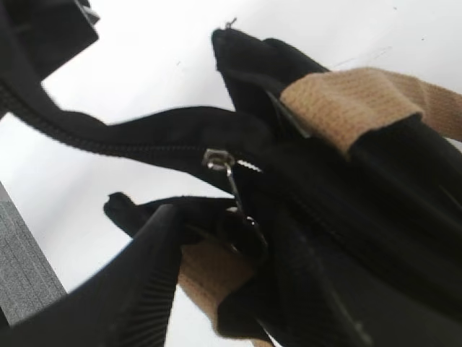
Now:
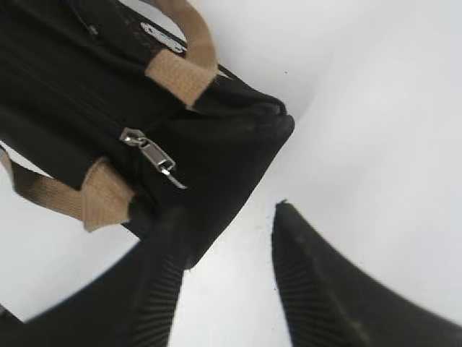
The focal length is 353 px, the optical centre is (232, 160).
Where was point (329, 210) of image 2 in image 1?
out of view
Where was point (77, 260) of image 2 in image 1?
out of view
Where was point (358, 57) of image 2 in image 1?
out of view
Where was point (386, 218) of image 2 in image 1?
out of view
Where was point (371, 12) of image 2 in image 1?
out of view
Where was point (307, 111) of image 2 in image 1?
out of view
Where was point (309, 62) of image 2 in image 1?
out of view
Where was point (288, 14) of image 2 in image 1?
out of view
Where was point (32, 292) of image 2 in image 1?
out of view
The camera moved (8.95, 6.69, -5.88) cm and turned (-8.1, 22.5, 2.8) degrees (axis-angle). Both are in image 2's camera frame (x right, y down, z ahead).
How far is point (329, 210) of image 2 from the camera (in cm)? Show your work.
In image 1: out of view, so can't triangulate
Depth: about 32.9 cm
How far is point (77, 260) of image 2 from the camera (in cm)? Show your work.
In image 1: out of view, so can't triangulate
Depth: about 35.5 cm
